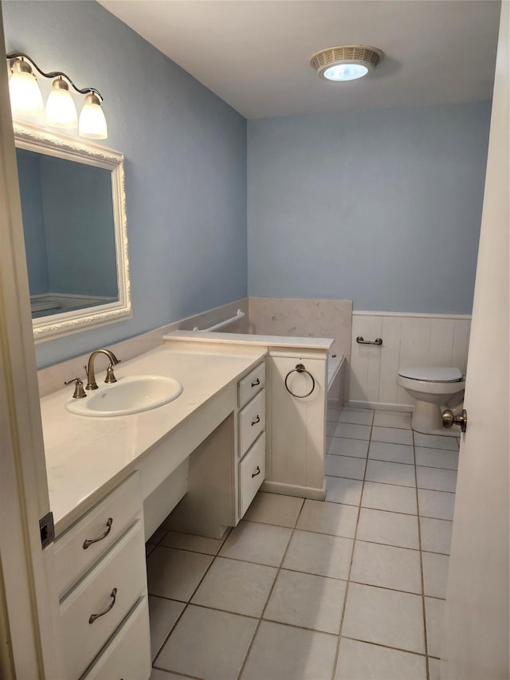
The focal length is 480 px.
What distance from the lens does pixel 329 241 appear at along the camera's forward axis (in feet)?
12.1

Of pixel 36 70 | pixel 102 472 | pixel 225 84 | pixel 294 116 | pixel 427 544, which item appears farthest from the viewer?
pixel 294 116

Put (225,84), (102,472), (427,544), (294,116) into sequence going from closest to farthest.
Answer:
(102,472) < (427,544) < (225,84) < (294,116)

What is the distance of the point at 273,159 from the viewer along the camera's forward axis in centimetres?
369

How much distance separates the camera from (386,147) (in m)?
3.46

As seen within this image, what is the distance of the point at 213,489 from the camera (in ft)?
7.00

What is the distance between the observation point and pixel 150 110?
235 cm

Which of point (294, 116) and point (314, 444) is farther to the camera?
point (294, 116)

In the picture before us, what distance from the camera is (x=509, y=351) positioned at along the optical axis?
792mm

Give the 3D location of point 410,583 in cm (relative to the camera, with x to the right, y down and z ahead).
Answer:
(62, 96, 190)

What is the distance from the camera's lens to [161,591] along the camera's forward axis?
72.5 inches

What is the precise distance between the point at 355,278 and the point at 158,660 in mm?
2846

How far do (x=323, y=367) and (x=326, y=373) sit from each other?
45 mm

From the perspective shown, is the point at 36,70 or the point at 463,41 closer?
the point at 36,70

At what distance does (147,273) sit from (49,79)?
940mm

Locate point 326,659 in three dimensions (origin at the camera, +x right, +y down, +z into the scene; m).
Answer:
(0.23, 1.04, 1.55)

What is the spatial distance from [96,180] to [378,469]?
85.1 inches

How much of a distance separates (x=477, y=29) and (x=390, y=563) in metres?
2.40

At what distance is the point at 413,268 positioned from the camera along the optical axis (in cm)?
357

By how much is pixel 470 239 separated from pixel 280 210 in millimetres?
1411

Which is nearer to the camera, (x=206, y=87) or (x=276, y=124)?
(x=206, y=87)

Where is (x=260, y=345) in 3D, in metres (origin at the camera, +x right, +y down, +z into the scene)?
(0.03, 0.03, 2.38)

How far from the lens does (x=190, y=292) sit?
2.86 m
